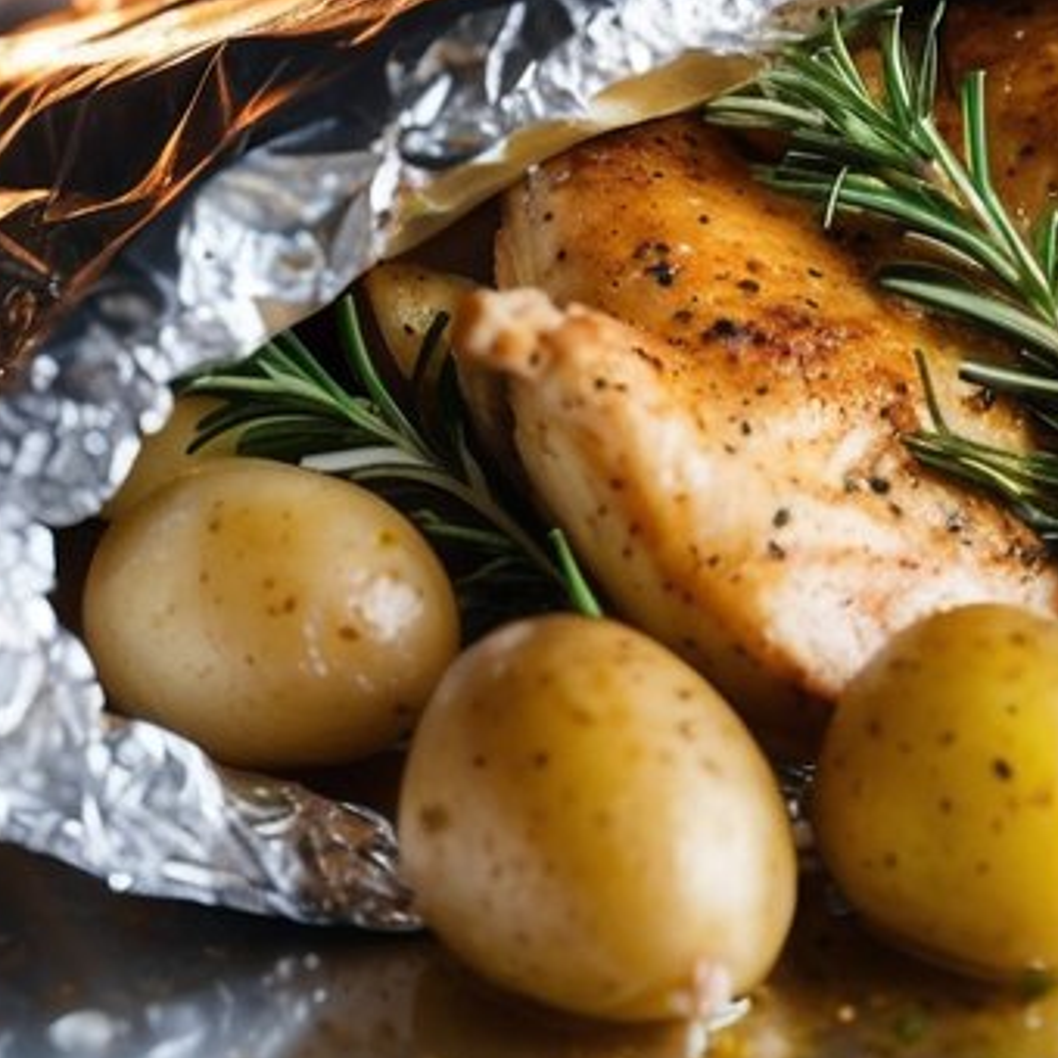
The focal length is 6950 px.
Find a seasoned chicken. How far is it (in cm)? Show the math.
Location: (732, 415)
Edges: (536, 172), (907, 620)
Apparent size = √((907 - 536)² + (620 - 172)²) = 582 px
Real size ≈ 6.7 cm
Depth = focal length · real size / apparent size = 6950 · 6.7 / 582 = 80.0 cm
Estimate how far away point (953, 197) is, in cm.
83.3
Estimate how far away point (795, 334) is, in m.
0.811
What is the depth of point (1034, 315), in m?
0.821
